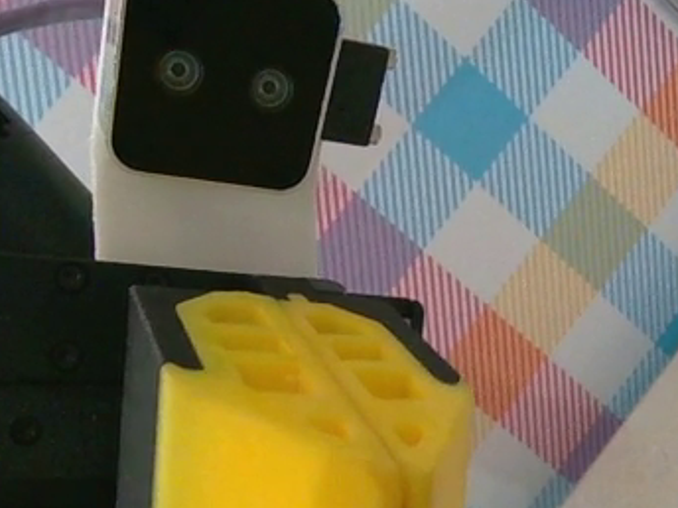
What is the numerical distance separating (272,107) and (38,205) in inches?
3.83

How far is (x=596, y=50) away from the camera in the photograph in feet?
2.654

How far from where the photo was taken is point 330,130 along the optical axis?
0.178m

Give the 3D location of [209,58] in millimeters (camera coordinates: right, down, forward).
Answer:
(-24, -37, 153)

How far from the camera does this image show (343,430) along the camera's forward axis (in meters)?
0.102

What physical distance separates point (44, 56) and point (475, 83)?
1.332 feet

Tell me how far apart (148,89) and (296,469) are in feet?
0.279

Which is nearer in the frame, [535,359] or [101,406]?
[101,406]

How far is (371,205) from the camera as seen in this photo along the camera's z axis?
0.770 metres

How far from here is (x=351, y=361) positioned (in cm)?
12.5

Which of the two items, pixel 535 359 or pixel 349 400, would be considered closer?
pixel 349 400

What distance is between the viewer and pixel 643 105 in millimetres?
815

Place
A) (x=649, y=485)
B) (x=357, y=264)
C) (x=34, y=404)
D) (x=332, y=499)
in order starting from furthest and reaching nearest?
1. (x=357, y=264)
2. (x=649, y=485)
3. (x=34, y=404)
4. (x=332, y=499)

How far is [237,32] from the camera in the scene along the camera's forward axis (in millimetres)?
153

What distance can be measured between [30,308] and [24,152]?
9.3 cm

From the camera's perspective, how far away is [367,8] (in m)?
0.777

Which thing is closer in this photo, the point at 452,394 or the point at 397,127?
the point at 452,394

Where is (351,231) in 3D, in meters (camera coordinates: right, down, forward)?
(0.013, -0.021, 0.766)

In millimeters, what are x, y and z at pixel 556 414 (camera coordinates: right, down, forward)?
(230, 169, 793)

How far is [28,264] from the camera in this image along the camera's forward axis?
14.8 cm

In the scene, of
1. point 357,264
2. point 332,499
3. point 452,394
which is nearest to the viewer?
point 332,499

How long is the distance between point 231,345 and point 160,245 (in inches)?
1.85

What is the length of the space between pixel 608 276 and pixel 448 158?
212 millimetres
